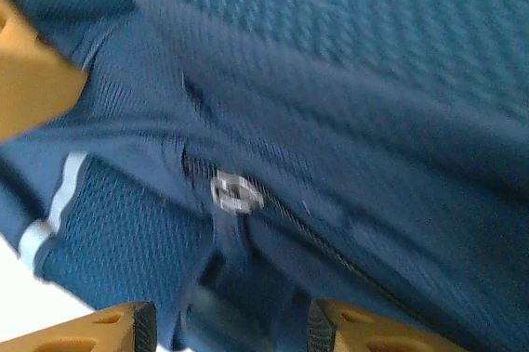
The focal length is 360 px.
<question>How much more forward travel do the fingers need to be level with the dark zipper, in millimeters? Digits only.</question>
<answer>17</answer>
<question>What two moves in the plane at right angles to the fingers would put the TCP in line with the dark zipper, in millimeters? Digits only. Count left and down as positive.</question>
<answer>(+10, -37)</answer>
